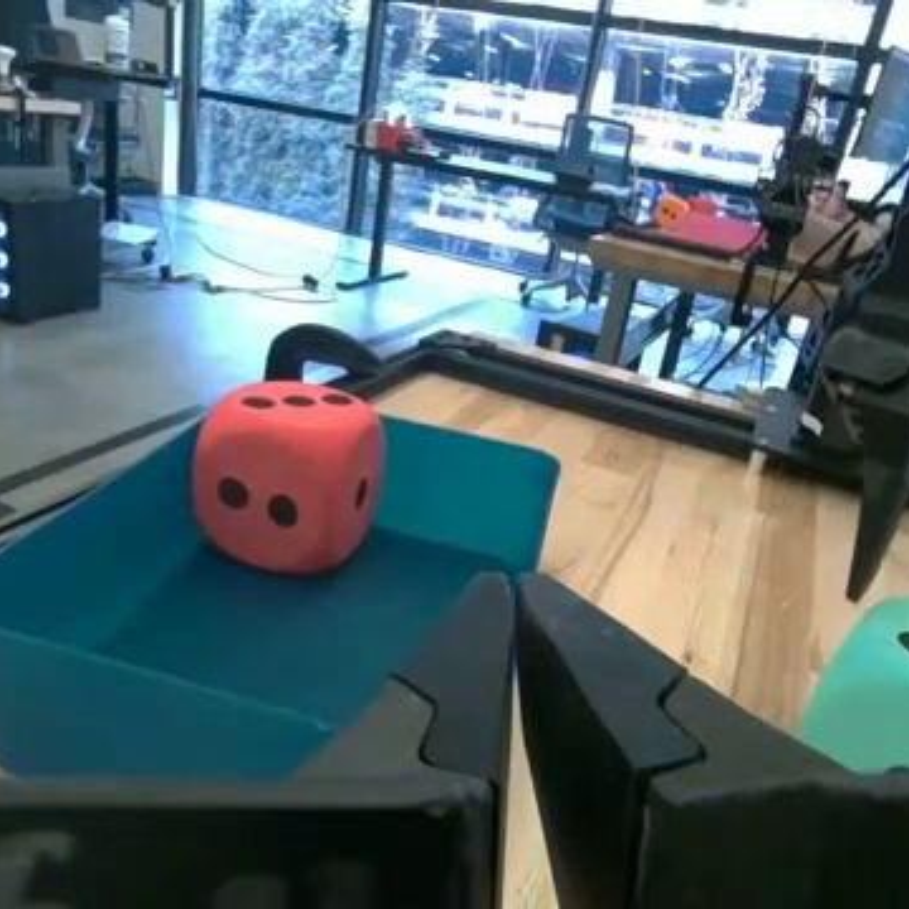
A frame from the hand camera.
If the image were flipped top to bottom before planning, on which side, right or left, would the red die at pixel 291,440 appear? Left
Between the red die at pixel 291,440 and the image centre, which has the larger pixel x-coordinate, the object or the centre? The centre
